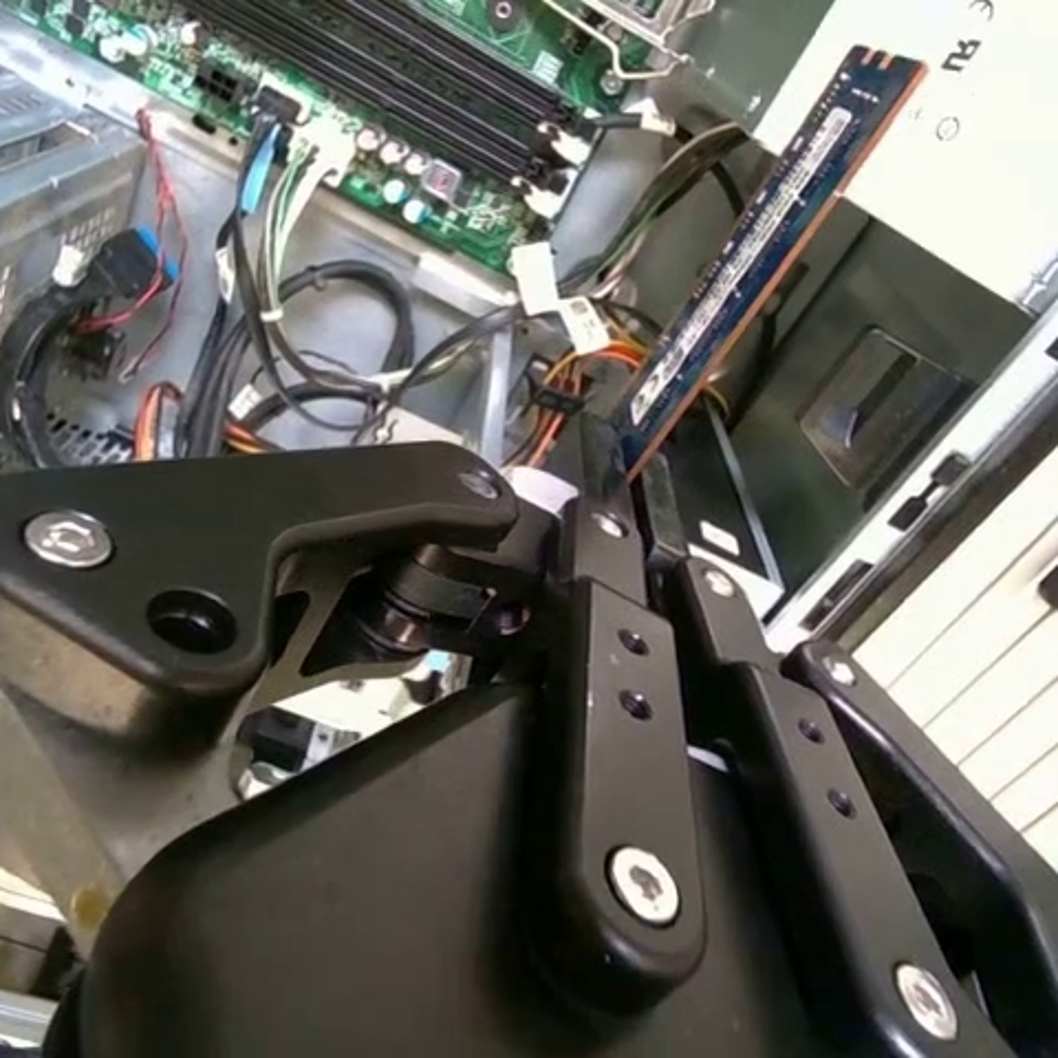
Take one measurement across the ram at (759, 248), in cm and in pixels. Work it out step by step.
True size ~ 7.1 cm
Edges: (622, 449), (892, 55)
Size in the image = sqrt((892 - 622)**2 + (449 - 55)**2) = 478 px
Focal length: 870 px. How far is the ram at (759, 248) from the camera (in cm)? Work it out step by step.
Depth = focal length * true size / size in the image = 870 * 7.1 / 478 = 12.9 cm
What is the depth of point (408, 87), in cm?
29.7
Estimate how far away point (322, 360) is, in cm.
36.4
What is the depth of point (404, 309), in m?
0.35
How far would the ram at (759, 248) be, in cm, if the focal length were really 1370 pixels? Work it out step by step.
Depth = focal length * true size / size in the image = 1370 * 7.1 / 478 = 20.3 cm
